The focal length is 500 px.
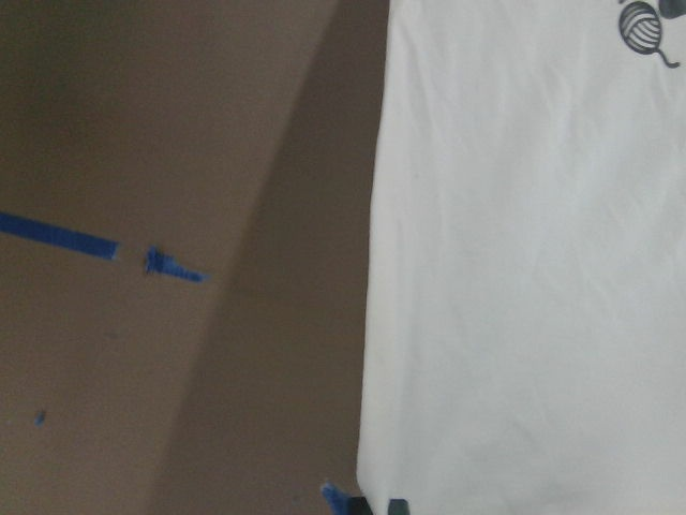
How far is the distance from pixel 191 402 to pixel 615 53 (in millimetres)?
303

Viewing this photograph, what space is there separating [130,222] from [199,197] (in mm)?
38

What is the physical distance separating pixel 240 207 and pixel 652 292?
0.240 metres

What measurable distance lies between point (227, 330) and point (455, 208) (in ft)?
0.454

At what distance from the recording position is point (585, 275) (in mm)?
282

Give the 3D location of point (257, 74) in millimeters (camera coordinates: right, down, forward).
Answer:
(-45, -98, 263)

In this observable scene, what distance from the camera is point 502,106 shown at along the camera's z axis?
0.269 metres

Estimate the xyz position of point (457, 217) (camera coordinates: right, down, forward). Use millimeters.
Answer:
(61, -23, 267)

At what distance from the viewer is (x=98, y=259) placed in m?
0.257

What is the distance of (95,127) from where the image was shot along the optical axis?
253mm

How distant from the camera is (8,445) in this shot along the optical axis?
0.843ft

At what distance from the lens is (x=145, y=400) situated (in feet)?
0.868

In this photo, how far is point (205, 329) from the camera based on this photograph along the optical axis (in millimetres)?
267

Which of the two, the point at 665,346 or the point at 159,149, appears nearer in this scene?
the point at 159,149

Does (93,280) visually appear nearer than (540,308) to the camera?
Yes

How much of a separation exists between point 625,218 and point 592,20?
112 millimetres

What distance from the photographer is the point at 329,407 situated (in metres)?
0.278

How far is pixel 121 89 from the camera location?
254mm

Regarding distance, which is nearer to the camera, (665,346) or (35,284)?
(35,284)

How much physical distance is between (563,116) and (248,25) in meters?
0.177

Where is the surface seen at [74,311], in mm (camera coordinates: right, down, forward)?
(-139, 26, 257)
